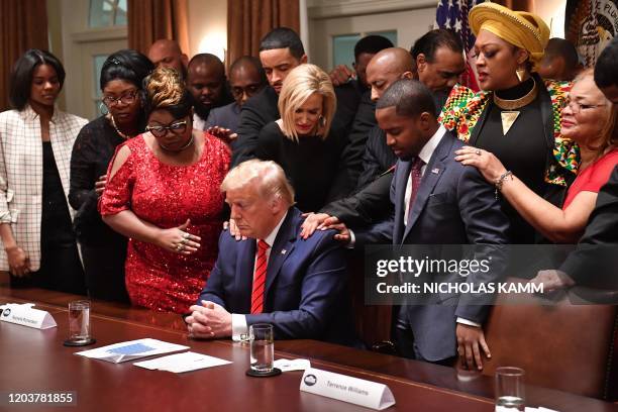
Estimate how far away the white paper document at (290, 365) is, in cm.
224.8
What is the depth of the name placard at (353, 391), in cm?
193.8
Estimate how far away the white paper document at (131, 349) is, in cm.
241.0
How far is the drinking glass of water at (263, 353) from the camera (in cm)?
216.4
